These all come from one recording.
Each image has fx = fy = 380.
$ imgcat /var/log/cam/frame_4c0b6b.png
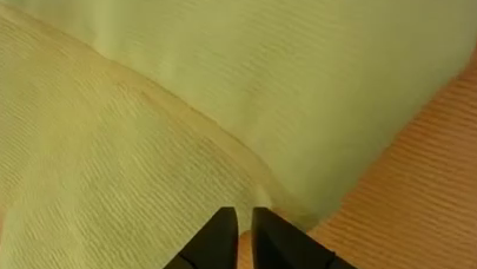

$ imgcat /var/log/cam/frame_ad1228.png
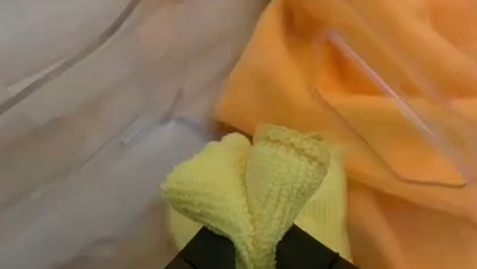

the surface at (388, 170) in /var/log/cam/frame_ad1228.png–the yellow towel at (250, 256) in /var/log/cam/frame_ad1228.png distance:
5 in
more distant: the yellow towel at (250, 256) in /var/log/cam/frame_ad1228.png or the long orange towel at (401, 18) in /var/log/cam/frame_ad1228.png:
the long orange towel
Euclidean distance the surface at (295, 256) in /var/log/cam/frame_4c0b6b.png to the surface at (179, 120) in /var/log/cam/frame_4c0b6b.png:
3 in
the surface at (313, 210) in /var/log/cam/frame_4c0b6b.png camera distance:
4 in
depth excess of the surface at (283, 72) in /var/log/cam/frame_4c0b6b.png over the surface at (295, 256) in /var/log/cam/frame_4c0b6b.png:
2 in
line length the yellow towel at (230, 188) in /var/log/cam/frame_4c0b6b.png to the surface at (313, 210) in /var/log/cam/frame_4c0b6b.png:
1 in
